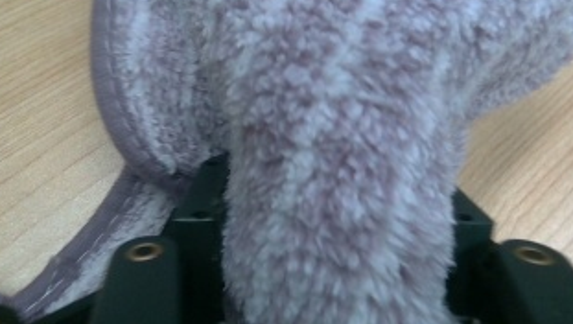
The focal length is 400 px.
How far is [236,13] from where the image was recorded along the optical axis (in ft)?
0.254

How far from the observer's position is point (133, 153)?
9.4 centimetres

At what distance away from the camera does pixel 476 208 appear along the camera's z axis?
0.080m

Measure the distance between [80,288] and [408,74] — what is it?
8.1 cm

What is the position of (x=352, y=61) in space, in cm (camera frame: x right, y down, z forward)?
(1.1, -1.7, 6.8)

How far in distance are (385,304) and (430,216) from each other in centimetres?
1.6

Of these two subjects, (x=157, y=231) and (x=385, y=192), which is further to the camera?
(x=157, y=231)

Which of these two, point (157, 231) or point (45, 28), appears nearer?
point (157, 231)

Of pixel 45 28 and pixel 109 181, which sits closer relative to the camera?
pixel 109 181

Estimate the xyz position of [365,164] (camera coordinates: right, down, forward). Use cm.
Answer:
(1.3, 0.0, 6.5)

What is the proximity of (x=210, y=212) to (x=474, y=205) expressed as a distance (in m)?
0.052

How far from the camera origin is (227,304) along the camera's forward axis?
7.5cm

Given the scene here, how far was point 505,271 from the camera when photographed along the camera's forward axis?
6.6cm

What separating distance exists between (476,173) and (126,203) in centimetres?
9.7

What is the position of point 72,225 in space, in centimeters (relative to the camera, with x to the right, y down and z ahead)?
(-5.9, 1.8, 10.9)

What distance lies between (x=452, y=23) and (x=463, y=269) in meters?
0.046

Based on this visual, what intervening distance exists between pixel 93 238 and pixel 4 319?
0.127 ft

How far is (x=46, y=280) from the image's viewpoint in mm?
94

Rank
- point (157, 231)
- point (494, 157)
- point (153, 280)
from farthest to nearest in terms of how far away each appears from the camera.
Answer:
point (494, 157) > point (157, 231) > point (153, 280)

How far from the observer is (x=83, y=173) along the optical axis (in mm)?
115

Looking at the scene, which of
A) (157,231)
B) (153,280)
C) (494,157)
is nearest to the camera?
(153,280)

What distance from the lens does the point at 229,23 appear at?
78 mm

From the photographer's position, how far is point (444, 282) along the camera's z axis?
6.9 centimetres
